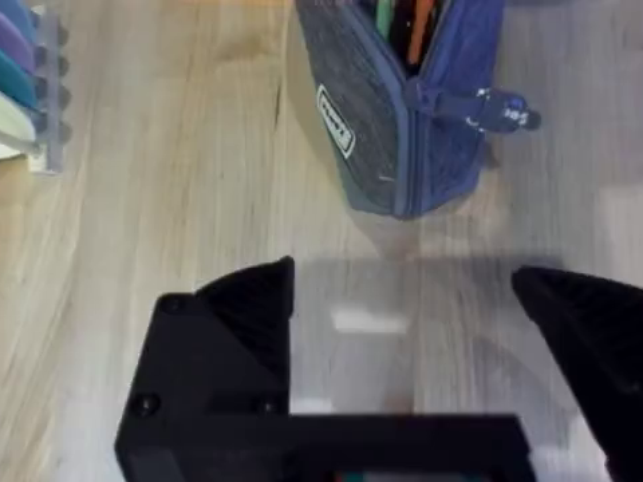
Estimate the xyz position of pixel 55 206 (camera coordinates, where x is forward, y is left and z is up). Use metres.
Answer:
(0.336, 0.188, 0.024)

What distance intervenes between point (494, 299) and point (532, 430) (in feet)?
0.23

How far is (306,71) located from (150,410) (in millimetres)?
259

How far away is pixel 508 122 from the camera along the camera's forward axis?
0.21 meters

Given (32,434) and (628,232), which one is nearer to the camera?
(628,232)

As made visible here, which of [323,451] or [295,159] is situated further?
[295,159]

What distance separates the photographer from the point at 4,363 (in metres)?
0.32

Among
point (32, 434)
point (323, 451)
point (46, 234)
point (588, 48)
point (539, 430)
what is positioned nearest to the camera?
point (323, 451)

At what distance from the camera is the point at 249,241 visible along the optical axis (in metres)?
0.30

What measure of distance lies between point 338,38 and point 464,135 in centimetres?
7.7

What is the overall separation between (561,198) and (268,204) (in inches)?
6.63

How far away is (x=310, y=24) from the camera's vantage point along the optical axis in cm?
25.0

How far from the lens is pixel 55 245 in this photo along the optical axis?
33.1 cm

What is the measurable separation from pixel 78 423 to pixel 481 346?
253 mm

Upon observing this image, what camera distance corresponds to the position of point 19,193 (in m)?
0.34

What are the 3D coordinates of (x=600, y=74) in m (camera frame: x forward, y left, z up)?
(0.285, -0.157, 0.094)

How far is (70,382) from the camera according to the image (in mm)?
311

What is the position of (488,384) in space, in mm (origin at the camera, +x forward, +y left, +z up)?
(266, -89, -77)

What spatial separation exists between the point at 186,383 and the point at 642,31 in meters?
0.31

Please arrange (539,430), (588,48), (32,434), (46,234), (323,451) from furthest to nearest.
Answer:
(46,234) > (32,434) > (588,48) > (539,430) > (323,451)

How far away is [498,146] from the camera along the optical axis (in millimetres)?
288

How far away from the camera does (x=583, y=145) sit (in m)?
0.28
